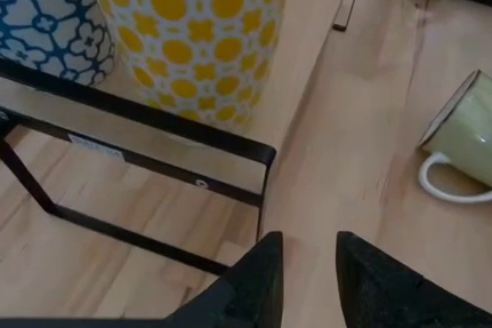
Q1. does the handle at (437, 159) fall within 74cm of gripper tips
a: Yes
b: No
A1. a

Q2. how much do we translate the arm in the plane at right angles to the fingers to target the blue-patterned mug at (34, 18)
a: 12.8cm to the left, 7.2cm down
b: 12.8cm to the left, 7.2cm up
c: 12.8cm to the right, 7.2cm up
d: 12.8cm to the right, 7.2cm down
A2. b

Q3. Tell me whether the jaws would still fall short of the blue-patterned mug at (34, 18) once pushed 8cm along their axis.
a: Yes
b: No
A3. a

